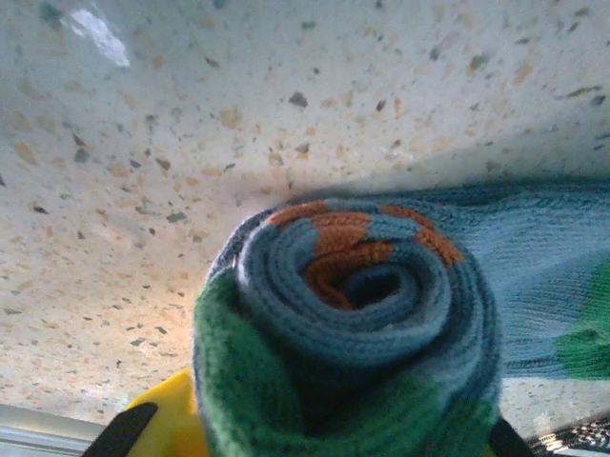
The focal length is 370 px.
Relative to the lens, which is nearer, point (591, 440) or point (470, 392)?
point (470, 392)

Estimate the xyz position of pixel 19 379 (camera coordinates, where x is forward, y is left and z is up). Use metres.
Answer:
(0.119, 0.093, -0.049)

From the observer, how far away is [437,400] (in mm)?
61

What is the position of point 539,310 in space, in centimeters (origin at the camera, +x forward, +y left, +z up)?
(9.7, -6.2, -2.2)

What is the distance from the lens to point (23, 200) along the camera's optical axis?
70 mm

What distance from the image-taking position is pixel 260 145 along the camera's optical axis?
6.5 cm

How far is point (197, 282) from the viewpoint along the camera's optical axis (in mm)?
91

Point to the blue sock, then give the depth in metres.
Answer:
[348, 324], 0.061 metres

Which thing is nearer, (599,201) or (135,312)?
(599,201)

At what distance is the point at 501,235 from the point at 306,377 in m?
0.050

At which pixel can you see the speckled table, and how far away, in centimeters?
(286, 114), 6.2 centimeters

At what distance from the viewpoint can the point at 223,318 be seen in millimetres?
62

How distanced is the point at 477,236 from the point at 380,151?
0.028 metres

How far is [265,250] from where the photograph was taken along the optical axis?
0.065 m

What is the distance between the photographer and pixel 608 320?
0.325 feet

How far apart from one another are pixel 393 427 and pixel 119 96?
0.067 metres

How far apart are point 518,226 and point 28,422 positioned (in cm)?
18.5

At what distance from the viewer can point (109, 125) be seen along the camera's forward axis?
6.0cm

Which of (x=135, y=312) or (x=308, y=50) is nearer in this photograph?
(x=308, y=50)
